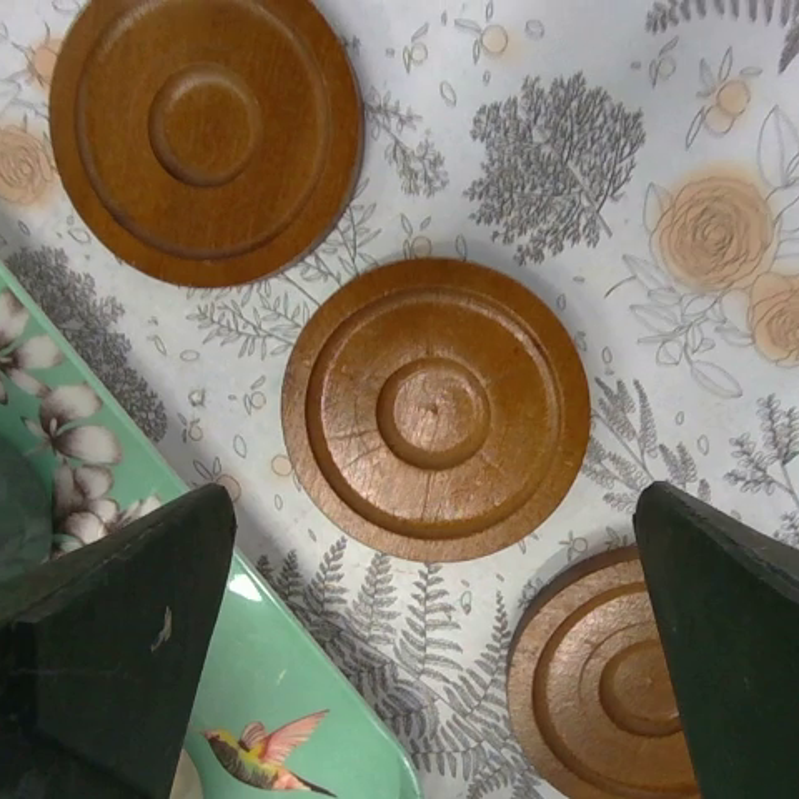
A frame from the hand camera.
Prompt: Do you know how wide the reddish coaster @ (433, 378) is? Roughly is fine.
Response: About 0.11m

Prompt: What's the distance to the reddish coaster @ (433, 378) from the camera position? Roughly is fine.
Response: About 0.26m

